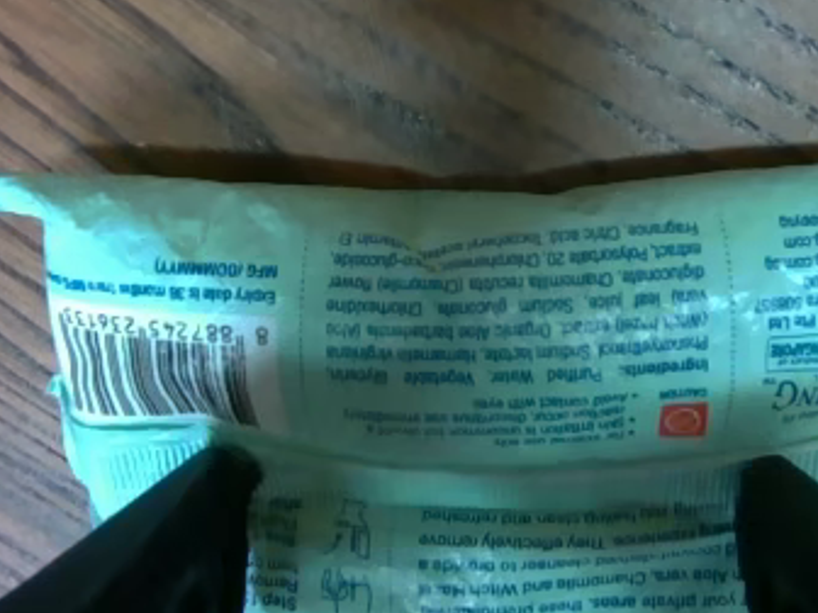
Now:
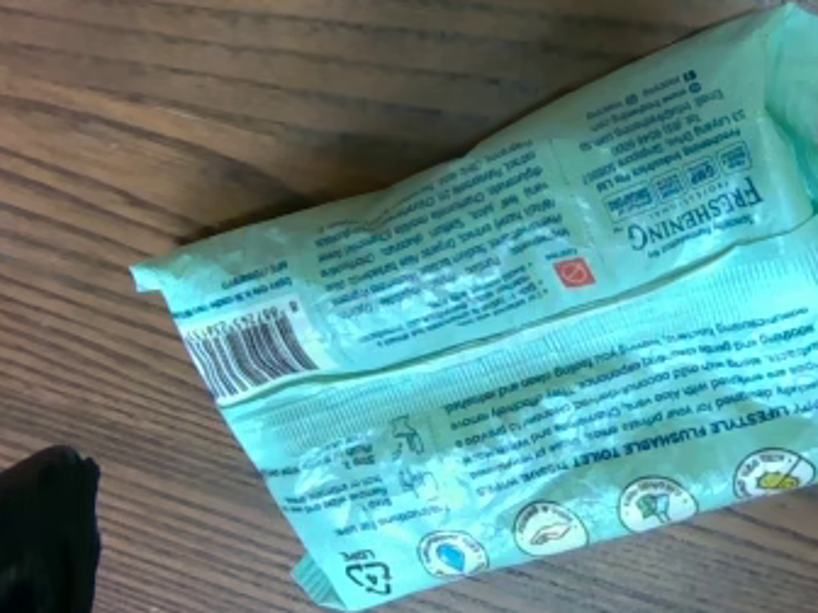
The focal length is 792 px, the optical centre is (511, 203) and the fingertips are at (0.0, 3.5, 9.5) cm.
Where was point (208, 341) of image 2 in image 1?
[95, 335]
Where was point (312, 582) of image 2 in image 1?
out of view
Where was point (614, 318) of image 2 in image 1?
[695, 480]
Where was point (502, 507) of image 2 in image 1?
out of view
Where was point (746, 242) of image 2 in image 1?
out of view
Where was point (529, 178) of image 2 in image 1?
[683, 279]
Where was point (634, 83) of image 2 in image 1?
out of view
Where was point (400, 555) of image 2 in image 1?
out of view
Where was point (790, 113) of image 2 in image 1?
out of view
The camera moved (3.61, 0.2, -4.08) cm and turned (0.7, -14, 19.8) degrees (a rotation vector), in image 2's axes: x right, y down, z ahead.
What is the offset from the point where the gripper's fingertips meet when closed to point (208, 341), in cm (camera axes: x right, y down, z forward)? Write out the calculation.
In image 1: (95, 335)
Lens distortion: small
Corrected for the turn = (95, 335) rotated by (-0.7, 14, -19.8) degrees = (377, 425)
Shift in x = 377 - 208 = 169 px
Pixels from centre = 377 - 511 = -134 px
Depth = (focal length * move right - pixels from centre * move ahead) / shift = (792 * 3.61 - (-134) * (-4.08)) / 169 = (2859.12 - 546.72) / 169 = 2312.4 / 169 = 13.7 cm
Right of the camera = (x - centre x) * depth / focal length = (208 - 511) * 13.7 / 792 = -5.2 cm
Down from the camera = (y - centre y) * depth / focal length = (341 - 203) * 13.7 / 792 = 2.4 cm
From the fingertips = (right, down, depth) - fingertips = (-5.2, 2.4, 13.7) - (0.0, 3.5, 9.5) = (-5.2, -1.1, 4.2) cm
Would closing now pinch that exact spot? no
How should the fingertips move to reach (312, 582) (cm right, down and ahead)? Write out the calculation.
In image 1: out of view, so can't triangulate
Estimated depth: about 15.7 cm
Right of the camera = (x - centre x) * depth / focal length = (312 - 511) * 15.7 / 792 = -3.9 cm
Down from the camera = (y - centre y) * depth / focal length = (582 - 203) * 15.7 / 792 = 7.5 cm
From the fingertips = (right, down, depth) - fingertips = (-3.9, 7.5, 15.7) - (0.0, 3.5, 9.5) = (-3.9, 4.0, 6.2) cm
Would closing now pinch that exact spot? no
